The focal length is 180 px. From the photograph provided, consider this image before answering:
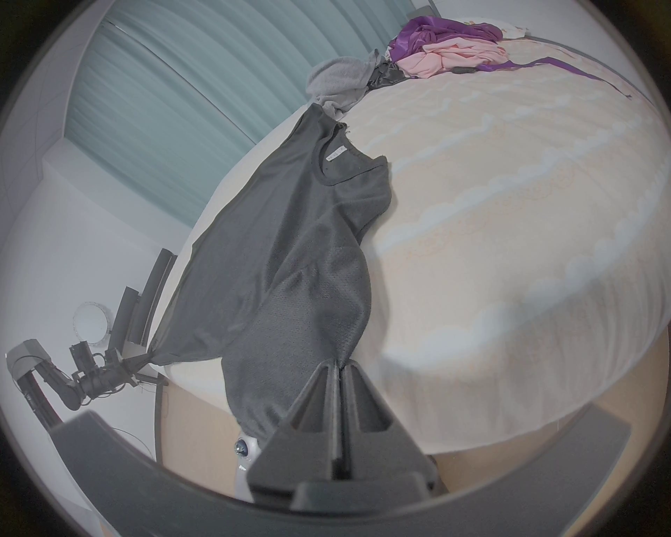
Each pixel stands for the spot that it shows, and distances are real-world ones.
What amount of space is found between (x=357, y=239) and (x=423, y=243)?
0.05 meters

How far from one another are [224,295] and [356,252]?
205mm

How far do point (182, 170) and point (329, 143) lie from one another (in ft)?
7.22

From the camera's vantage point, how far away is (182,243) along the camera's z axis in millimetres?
1995

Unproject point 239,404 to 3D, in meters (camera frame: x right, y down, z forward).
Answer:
(-0.081, 0.114, 0.119)

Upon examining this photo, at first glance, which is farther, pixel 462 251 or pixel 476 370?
pixel 462 251

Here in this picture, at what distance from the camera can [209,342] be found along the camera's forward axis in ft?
0.64

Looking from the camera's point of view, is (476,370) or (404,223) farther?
(404,223)

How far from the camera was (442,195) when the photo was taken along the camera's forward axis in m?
0.12

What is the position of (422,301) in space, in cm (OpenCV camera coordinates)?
(4.8, 1.8, 9.4)

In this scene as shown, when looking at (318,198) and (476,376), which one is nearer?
(476,376)

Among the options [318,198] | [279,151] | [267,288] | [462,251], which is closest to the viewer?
[462,251]

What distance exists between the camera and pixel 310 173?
0.750ft

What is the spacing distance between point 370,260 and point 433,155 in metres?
0.12

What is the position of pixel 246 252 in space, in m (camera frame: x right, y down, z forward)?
(-0.127, -0.023, 0.244)

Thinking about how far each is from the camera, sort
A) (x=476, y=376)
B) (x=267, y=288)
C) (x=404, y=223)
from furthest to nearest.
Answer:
(x=267, y=288) → (x=404, y=223) → (x=476, y=376)

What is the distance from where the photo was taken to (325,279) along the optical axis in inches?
4.70

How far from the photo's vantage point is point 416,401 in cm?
7.3

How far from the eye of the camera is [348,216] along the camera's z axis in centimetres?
13.7

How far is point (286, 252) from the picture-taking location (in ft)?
0.57

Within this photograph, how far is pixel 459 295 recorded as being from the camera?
0.273 ft

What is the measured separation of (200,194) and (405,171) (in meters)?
2.45

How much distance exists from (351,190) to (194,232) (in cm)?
98.9
